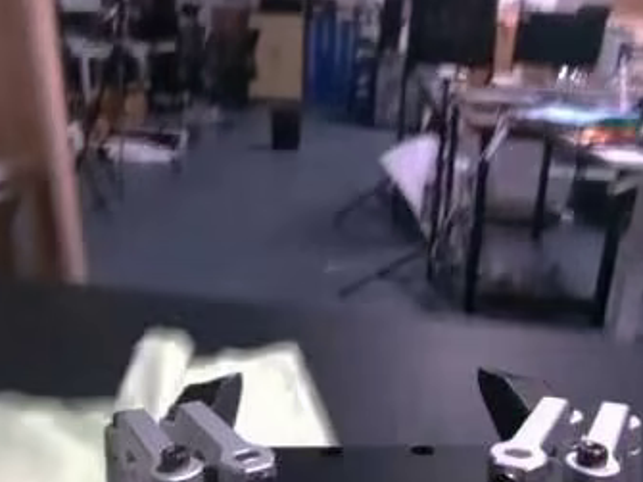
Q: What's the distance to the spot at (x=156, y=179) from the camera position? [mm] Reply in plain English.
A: Relative to the camera, the spot at (x=156, y=179) sits at a depth of 4248 millimeters.
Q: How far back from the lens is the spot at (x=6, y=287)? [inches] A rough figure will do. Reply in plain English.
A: The spot at (x=6, y=287) is at a depth of 26 inches.
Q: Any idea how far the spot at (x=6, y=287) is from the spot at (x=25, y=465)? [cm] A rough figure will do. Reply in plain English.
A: The vector from the spot at (x=6, y=287) to the spot at (x=25, y=465) has a length of 31 centimeters.
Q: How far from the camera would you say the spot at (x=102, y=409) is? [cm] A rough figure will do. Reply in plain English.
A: The spot at (x=102, y=409) lies at roughly 47 centimeters from the camera.
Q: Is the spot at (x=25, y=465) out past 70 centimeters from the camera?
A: no
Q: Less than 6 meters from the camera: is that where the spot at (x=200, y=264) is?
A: yes
